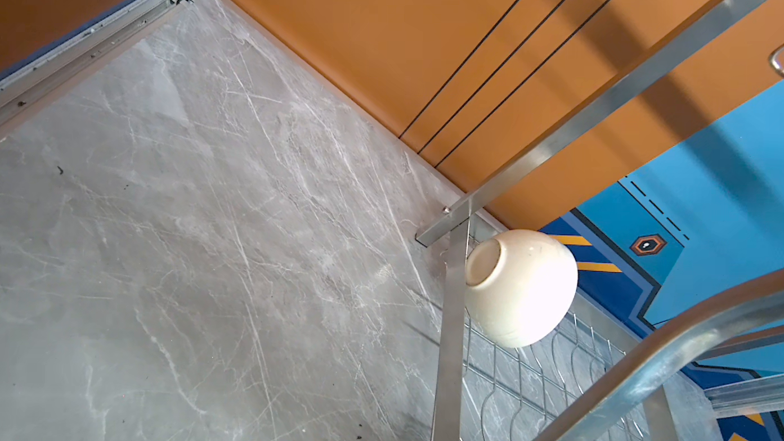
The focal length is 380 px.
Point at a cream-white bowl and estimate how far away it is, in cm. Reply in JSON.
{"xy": [521, 269], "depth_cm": 34.2}
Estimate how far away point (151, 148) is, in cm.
32.0
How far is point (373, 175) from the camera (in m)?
0.472
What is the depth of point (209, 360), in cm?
27.6
